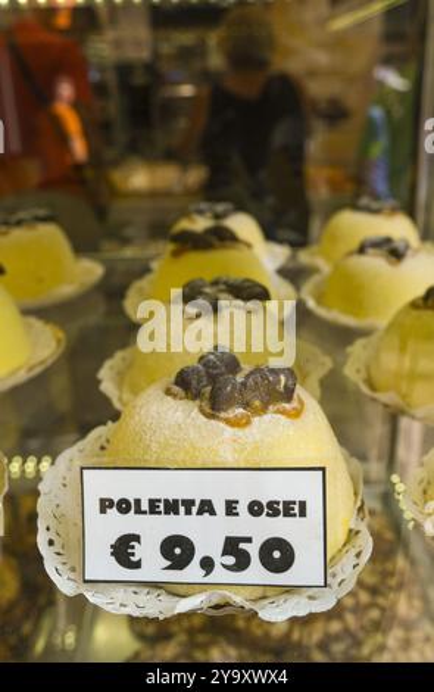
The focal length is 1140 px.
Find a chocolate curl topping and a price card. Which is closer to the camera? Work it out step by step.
Chocolate curl topping: at (205, 239), depth: about 64.8 cm
Price card: at (205, 526), depth: about 41.5 cm
Compare the depths: 41.5 < 64.8
Answer: price card
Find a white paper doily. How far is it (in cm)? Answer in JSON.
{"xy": [159, 599], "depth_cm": 42.8}
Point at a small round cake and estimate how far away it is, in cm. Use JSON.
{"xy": [236, 435], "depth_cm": 43.2}
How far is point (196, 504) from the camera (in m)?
0.413
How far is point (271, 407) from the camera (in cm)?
44.1
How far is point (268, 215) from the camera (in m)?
0.733
